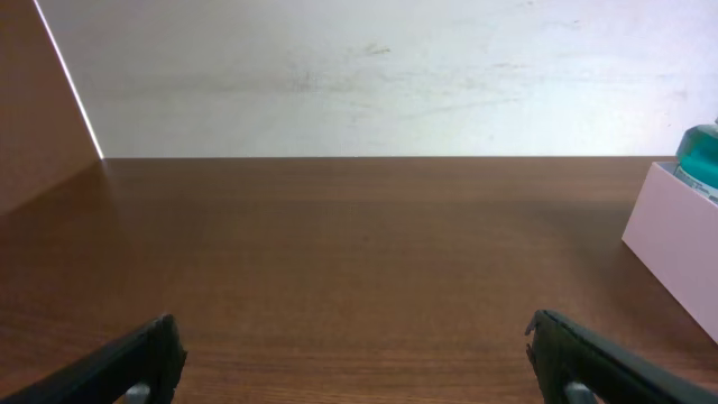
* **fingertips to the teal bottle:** 363 mm
